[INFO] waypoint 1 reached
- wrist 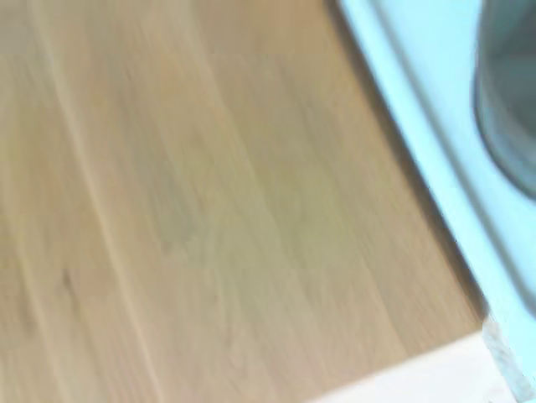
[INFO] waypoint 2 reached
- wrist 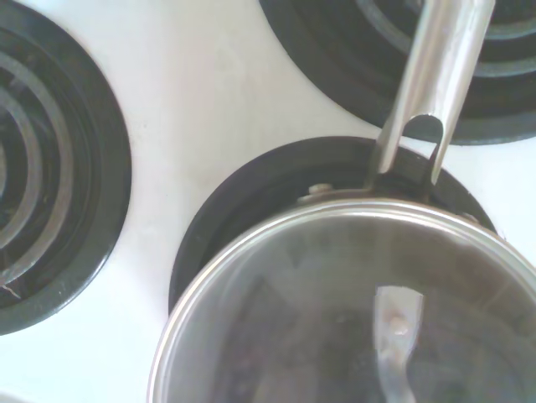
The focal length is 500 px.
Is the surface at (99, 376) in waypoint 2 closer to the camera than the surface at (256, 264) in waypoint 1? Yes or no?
yes

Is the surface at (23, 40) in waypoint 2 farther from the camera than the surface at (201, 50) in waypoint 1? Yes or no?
no

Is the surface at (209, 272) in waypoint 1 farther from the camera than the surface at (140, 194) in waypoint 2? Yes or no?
yes

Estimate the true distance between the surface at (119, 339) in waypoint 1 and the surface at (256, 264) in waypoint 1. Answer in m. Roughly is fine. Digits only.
0.13

